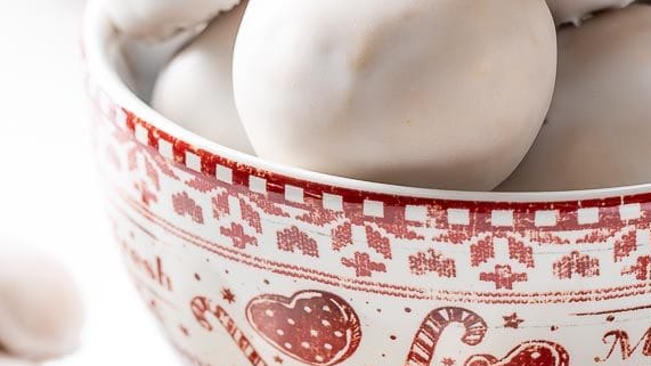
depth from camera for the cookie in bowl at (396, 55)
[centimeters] 42.2
